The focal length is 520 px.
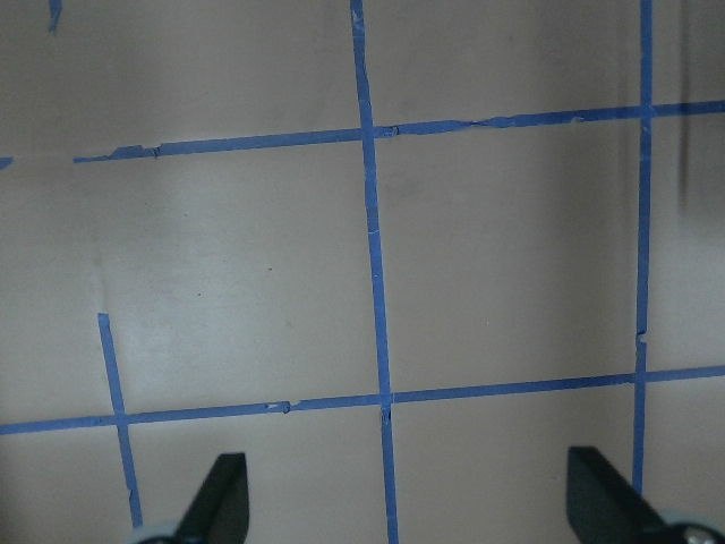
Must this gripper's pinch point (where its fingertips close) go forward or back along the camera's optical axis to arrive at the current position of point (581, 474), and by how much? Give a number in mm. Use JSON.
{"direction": "back", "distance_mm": 24}

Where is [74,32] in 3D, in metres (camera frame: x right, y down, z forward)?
(-0.241, -0.193, 0.425)

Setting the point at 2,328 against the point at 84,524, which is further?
the point at 84,524

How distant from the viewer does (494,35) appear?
43.2cm

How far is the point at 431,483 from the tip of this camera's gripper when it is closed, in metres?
0.38

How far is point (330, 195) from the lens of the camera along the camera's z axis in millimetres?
453

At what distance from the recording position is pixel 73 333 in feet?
1.54

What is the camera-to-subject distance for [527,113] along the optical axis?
444 mm

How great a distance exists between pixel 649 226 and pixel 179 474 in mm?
490

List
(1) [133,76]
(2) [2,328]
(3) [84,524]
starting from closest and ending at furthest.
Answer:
(1) [133,76]
(2) [2,328]
(3) [84,524]

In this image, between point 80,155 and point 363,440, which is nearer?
point 80,155

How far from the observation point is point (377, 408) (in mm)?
490

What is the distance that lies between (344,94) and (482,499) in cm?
39.9

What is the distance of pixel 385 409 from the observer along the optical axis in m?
0.49

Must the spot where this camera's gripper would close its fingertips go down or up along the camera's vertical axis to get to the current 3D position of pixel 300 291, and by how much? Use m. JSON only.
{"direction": "up", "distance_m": 0.039}

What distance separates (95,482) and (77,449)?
0.04 m

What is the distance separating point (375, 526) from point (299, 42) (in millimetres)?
451

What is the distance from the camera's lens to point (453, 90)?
0.44m

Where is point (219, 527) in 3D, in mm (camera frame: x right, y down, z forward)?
(-34, 58, 118)

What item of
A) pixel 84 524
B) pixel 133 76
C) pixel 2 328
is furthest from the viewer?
pixel 84 524

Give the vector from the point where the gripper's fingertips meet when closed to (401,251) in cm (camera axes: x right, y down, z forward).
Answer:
(1.8, -7.6, 30.4)

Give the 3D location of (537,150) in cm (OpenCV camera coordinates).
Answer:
(14.5, -10.2, 45.0)

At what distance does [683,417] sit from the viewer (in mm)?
499

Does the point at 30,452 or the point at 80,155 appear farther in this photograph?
the point at 30,452

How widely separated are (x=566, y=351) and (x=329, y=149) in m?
0.28

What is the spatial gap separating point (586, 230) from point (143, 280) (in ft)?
1.29

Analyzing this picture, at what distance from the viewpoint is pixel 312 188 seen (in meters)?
0.45
